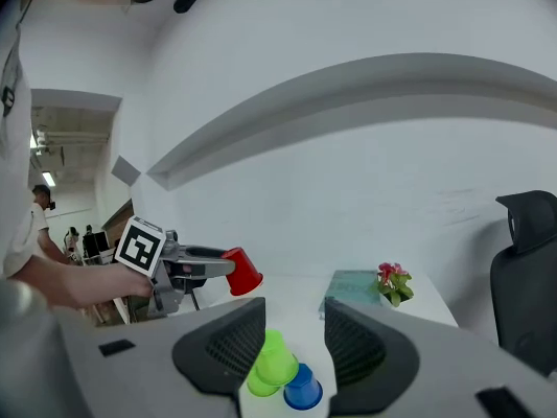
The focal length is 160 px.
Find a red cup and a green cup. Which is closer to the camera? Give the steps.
Red cup: pixel (245, 278), depth ≈ 28.1 cm
Green cup: pixel (275, 367), depth ≈ 18.7 cm
Comparison: 18.7 < 28.1
Answer: green cup
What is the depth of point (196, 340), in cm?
5.1
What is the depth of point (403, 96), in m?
0.41
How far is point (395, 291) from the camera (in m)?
0.34
